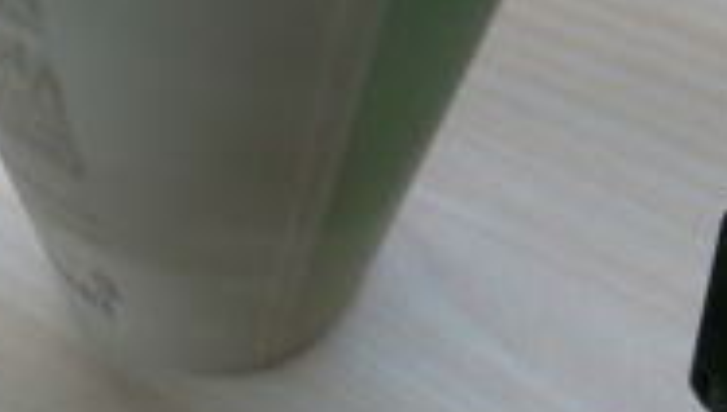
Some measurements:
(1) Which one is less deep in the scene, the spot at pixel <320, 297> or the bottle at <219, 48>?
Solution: the bottle at <219, 48>
